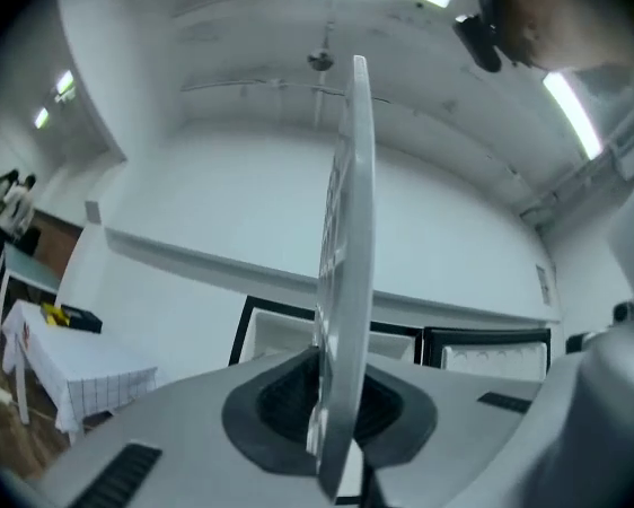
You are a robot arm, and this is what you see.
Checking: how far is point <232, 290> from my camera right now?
Around 102.5 centimetres.

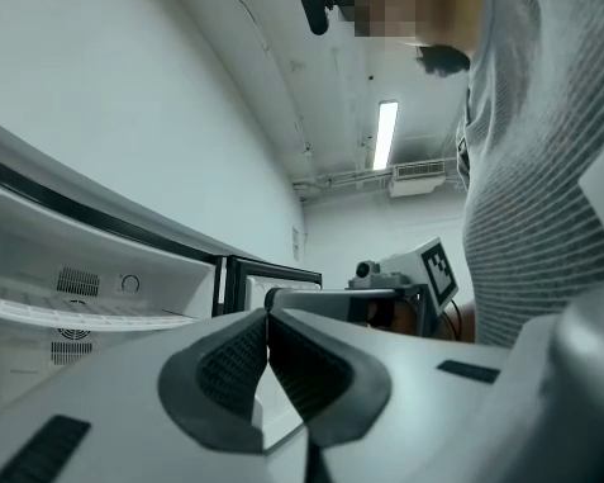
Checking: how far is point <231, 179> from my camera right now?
Around 142.7 centimetres.

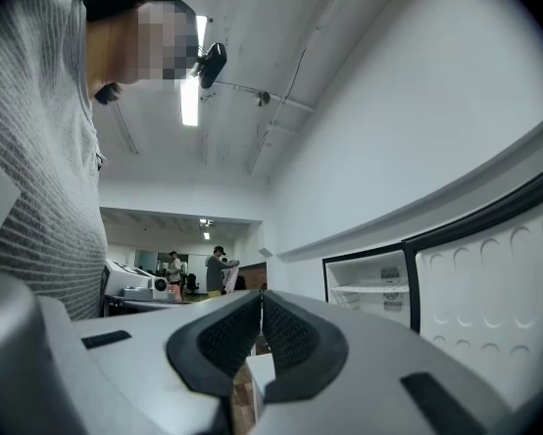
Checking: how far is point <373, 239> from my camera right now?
Around 110.3 centimetres.

